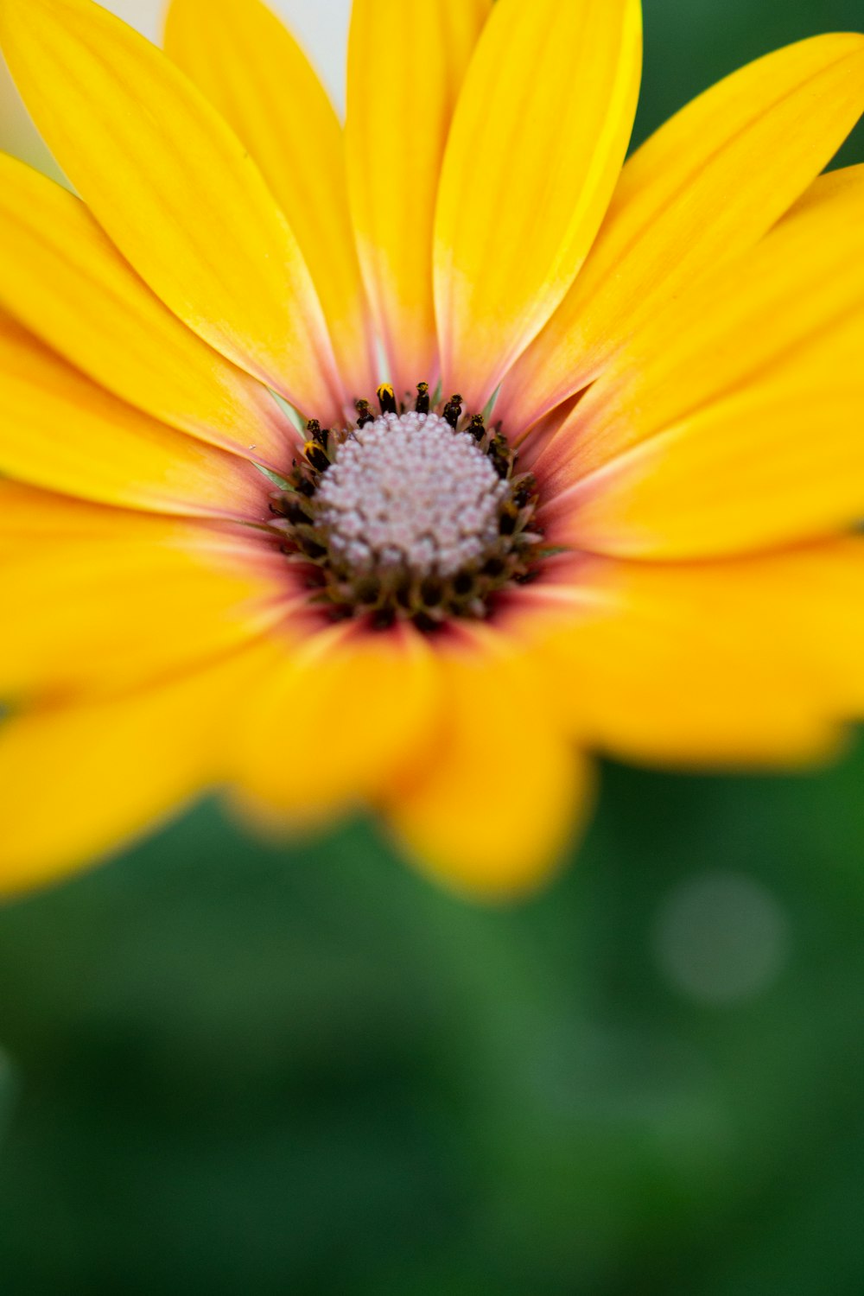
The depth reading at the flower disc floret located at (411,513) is 10cm.
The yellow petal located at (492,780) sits 8cm from the camera.
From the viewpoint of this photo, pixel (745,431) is 9cm away.
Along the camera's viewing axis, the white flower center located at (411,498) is 10cm out.
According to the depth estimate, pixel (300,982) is 10cm from the camera.
